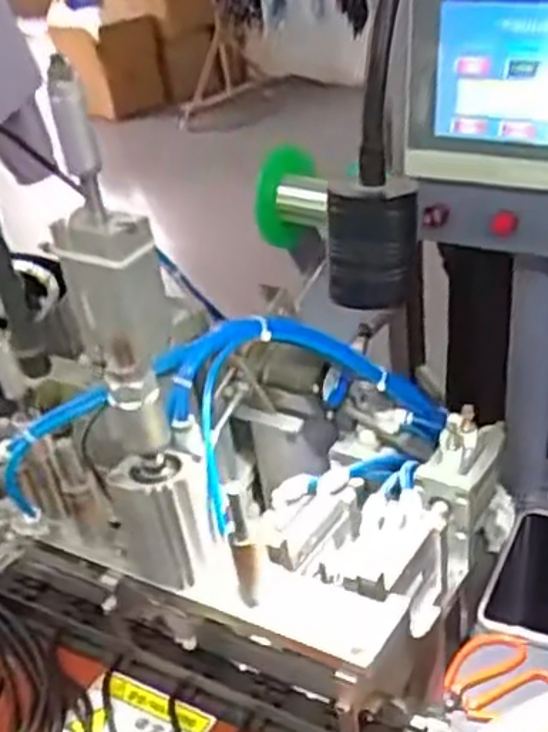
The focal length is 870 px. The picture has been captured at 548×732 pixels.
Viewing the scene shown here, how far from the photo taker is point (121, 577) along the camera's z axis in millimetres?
504

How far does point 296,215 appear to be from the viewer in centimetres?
65.0

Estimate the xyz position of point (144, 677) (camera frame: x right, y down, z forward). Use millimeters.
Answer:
(-82, 194, 528)

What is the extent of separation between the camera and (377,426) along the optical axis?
65.8cm

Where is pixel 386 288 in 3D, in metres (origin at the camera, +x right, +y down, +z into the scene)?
(0.051, -0.033, 0.397)

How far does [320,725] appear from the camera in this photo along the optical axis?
1.526ft

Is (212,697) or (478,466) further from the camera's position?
(478,466)

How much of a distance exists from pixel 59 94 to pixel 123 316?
130mm

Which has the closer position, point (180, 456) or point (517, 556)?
point (180, 456)

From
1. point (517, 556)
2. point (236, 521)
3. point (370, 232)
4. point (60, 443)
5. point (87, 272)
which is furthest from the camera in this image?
point (517, 556)

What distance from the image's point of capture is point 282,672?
0.495 m

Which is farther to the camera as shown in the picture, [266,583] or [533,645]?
[533,645]

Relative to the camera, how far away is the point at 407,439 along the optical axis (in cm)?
66.6

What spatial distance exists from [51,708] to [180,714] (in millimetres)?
79

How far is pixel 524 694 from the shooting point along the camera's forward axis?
2.033 feet

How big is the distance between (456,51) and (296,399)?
0.269 meters

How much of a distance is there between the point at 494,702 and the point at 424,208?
1.260 ft

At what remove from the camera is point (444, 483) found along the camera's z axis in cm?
61.3

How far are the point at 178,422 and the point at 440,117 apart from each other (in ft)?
1.127

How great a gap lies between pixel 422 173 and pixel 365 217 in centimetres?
32.7

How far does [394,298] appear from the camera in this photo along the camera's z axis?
0.400 metres

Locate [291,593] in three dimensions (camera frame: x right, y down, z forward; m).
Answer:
(0.009, 0.125, 0.466)

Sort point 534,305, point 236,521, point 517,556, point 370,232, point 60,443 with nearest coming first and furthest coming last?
point 370,232, point 236,521, point 60,443, point 534,305, point 517,556
